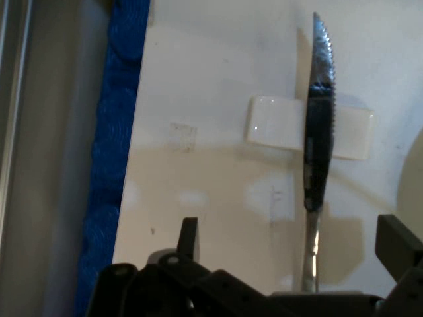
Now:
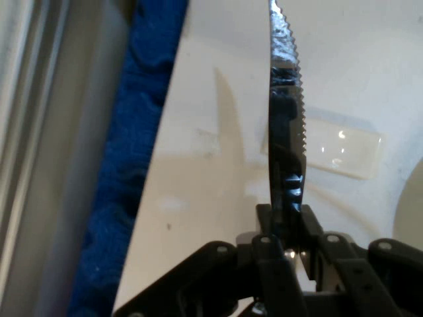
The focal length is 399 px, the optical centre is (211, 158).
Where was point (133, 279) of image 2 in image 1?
hidden
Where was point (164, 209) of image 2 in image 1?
[146, 212]
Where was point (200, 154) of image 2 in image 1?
[179, 150]
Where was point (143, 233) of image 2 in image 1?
[126, 239]
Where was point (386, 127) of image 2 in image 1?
[378, 103]
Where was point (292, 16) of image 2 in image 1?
out of view
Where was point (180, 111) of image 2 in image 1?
[154, 105]
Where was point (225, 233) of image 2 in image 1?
[213, 232]
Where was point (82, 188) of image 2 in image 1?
[75, 192]
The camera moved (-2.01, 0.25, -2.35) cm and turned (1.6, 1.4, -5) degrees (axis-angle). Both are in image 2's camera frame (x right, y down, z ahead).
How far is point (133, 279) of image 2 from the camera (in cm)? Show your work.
In image 1: hidden, so can't triangulate
Depth: about 31.2 cm
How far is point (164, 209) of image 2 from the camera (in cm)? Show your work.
In image 1: (146, 212)
Lens distortion: small
Without the rotation = (146, 212) rotated by (-1.6, -1.4, 5) degrees = (131, 217)
Disparity in x = 131 - 164 = -33 px
Pixels from centre = 131 - 211 = -80 px
Depth = (focal length * move right - pixels from centre * move ahead) / disparity = (399 * (-2.01) - (-80) * (-2.35)) / (-33) = (-801.99 - 188) / (-33) = -989.99 / (-33) = 30.0 cm
